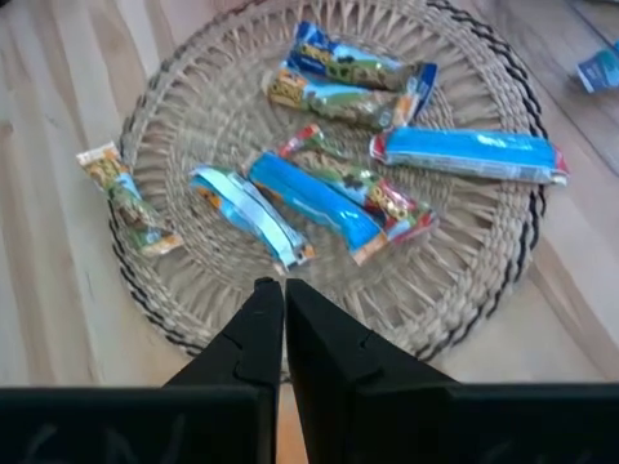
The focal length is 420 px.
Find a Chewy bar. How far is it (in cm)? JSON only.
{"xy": [151, 233], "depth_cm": 36.1}
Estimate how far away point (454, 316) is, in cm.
28.9
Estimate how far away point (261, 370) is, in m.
0.06
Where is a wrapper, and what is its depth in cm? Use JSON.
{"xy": [274, 174], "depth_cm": 33.8}
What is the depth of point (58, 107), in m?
0.48
